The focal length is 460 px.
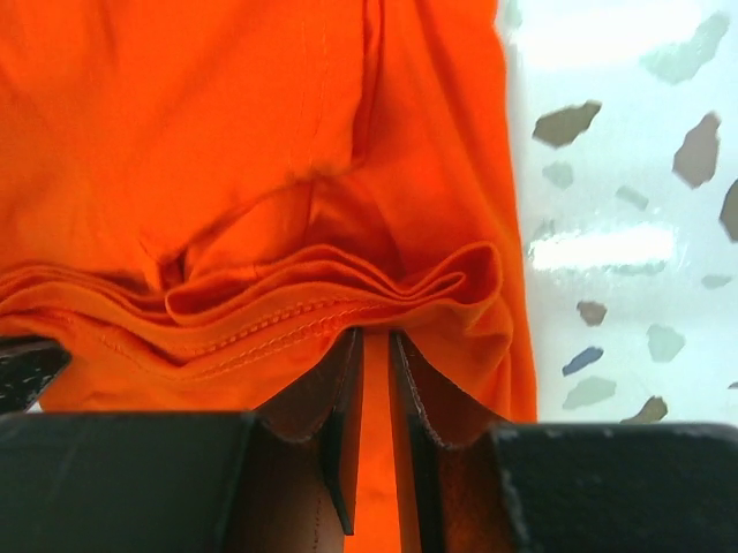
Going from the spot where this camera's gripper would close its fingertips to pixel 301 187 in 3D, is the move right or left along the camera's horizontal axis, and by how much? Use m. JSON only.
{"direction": "left", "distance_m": 0.023}

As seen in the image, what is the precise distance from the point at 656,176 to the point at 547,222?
0.035 m

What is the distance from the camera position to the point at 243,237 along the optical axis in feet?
0.493

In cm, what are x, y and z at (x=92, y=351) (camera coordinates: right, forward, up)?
(-12.0, 18.9, -2.9)

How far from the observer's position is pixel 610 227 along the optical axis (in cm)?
14.7

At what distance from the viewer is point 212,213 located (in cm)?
15.0

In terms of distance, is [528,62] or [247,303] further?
[247,303]

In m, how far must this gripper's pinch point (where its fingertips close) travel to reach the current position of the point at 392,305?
0.013

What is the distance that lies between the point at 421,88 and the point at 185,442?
127mm

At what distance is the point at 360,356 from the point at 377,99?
0.079 m

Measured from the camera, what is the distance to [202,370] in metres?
0.179

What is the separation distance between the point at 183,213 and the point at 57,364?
9.5 cm

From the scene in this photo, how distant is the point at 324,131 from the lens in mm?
134

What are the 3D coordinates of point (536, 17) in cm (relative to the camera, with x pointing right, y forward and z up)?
(4.6, 12.9, 7.7)

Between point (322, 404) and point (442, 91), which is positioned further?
point (442, 91)

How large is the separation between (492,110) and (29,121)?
0.154 m

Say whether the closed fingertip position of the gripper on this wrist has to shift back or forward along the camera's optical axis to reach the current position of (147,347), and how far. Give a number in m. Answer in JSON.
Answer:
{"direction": "forward", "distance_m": 0.035}

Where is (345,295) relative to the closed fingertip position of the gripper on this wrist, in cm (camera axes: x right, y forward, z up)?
(-1.0, 0.6, 1.4)

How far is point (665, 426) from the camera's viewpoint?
0.034m

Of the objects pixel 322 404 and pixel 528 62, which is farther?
pixel 528 62

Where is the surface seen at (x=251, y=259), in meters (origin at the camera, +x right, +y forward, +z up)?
(-0.043, 0.154, 0.008)

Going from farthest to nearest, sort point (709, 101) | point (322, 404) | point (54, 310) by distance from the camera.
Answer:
point (54, 310) → point (709, 101) → point (322, 404)

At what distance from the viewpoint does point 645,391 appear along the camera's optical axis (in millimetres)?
167

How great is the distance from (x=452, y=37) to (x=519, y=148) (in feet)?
0.128

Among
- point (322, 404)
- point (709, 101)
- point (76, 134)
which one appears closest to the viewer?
point (322, 404)

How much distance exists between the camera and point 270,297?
0.155 m

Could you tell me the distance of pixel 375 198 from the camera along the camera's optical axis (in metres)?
0.153
